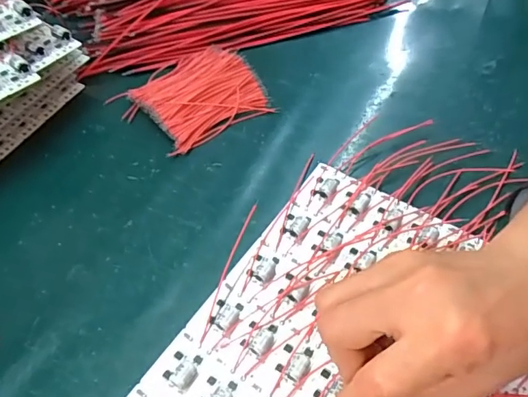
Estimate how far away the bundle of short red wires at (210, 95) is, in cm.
40.7
